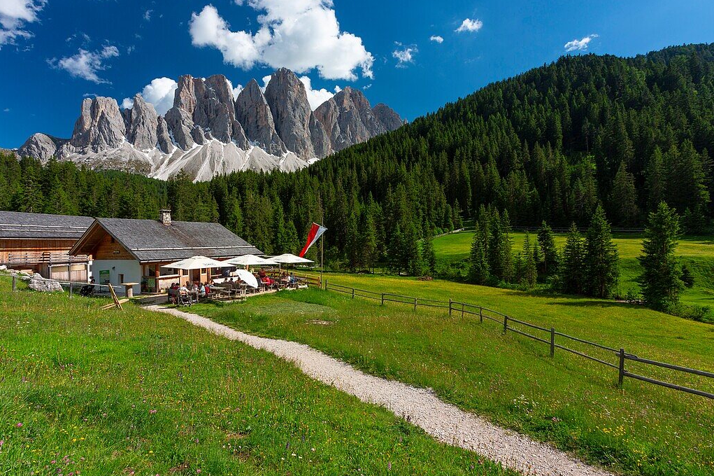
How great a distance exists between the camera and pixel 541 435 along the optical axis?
7773mm

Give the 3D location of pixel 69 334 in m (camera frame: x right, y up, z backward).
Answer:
(-9.57, -3.24, -10.18)

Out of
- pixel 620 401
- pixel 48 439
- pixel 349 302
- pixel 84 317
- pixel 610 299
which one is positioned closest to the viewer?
pixel 48 439

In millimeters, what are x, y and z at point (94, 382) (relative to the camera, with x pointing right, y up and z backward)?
(-5973, -3289, -6952)

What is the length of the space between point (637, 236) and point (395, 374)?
3493 inches

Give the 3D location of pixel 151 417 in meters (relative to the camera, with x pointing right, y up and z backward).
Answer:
(-3.83, -3.35, -5.72)

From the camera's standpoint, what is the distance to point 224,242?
4013 centimetres

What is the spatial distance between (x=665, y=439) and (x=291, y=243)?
7442 cm

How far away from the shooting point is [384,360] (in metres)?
12.3

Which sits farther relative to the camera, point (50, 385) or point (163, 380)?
point (163, 380)

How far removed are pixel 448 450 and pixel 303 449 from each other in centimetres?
311

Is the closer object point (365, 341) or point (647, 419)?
point (647, 419)

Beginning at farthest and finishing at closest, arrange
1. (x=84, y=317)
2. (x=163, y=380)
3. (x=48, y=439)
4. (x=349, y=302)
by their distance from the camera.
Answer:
(x=349, y=302)
(x=84, y=317)
(x=163, y=380)
(x=48, y=439)

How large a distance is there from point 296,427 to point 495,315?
24145 mm

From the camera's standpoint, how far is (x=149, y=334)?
12346 mm

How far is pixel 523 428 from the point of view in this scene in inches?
319

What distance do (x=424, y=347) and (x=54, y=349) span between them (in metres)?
13.1

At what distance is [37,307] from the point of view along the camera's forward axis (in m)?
14.0

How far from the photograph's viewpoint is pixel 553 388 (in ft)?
34.4

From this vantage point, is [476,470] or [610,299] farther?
[610,299]

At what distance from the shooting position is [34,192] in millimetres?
70411

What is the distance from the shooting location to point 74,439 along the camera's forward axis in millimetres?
4273

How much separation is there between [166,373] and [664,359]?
21.6 m
